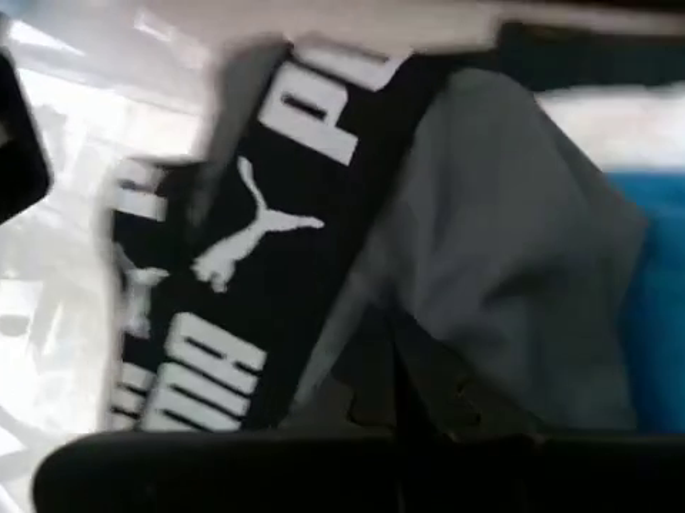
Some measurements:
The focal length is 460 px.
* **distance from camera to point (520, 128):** 0.137 meters
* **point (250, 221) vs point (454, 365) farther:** Point (250, 221)
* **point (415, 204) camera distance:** 0.136 meters
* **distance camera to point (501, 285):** 0.128 meters
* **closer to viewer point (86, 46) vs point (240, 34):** Point (240, 34)
